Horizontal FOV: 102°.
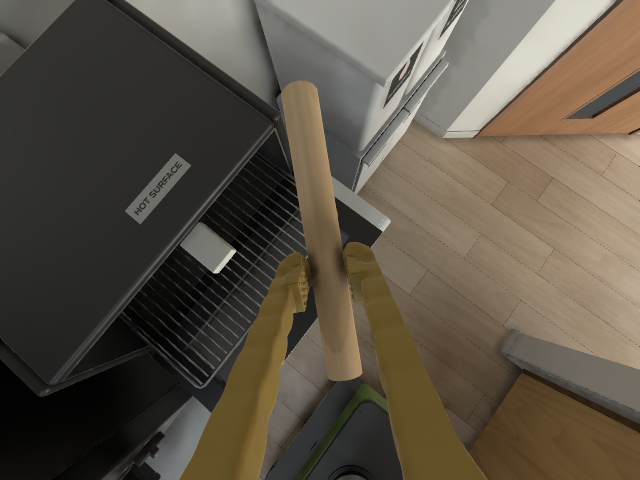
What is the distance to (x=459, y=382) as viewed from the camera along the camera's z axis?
1.191 metres

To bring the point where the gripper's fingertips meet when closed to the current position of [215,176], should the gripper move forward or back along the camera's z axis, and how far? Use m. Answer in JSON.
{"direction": "forward", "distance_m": 0.068}

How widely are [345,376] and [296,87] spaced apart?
0.632 feet

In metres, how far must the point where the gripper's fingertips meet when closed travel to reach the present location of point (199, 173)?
0.156

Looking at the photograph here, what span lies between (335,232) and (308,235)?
1.8cm

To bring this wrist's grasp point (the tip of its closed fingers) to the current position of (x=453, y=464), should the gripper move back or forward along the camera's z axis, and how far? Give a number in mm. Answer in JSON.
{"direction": "back", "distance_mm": 124}

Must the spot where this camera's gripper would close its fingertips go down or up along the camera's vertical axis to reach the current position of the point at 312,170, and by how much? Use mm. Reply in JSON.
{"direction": "up", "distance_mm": 64}

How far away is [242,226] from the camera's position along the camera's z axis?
15.27 inches

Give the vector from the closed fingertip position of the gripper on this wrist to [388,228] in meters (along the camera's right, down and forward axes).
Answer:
(0.333, -0.074, 1.118)

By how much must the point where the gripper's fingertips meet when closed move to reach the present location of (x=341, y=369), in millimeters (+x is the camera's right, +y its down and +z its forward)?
(8, 58, -19)

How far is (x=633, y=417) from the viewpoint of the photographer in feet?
2.326

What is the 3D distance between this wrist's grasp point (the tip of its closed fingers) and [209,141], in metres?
0.171

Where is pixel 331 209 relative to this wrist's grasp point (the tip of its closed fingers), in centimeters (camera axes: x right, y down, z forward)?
(0.3, -3.8, 0.1)

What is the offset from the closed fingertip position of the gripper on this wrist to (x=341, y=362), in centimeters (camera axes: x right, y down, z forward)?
(0.8, 5.5, -1.8)

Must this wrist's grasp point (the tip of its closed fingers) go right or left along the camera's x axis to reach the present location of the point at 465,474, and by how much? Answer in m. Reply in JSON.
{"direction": "right", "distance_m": 0.021}

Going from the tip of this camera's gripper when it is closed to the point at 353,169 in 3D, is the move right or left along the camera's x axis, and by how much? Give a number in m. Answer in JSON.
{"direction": "right", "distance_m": 0.109}

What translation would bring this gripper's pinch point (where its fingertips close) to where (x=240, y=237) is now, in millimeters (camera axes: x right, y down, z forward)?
(-121, -21, 211)

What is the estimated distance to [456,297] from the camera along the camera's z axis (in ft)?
4.067

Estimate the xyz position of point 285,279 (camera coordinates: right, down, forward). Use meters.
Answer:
(-0.019, 0.022, 0.144)

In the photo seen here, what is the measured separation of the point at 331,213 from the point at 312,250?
2.8 cm
